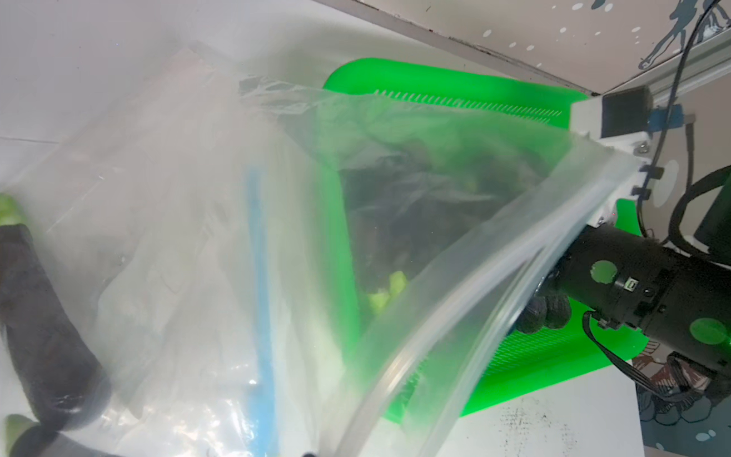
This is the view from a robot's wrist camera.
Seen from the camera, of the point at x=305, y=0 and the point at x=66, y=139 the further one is the point at x=305, y=0.
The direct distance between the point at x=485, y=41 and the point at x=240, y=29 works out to 36 centimetres.
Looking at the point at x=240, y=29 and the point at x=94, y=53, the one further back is the point at x=240, y=29.
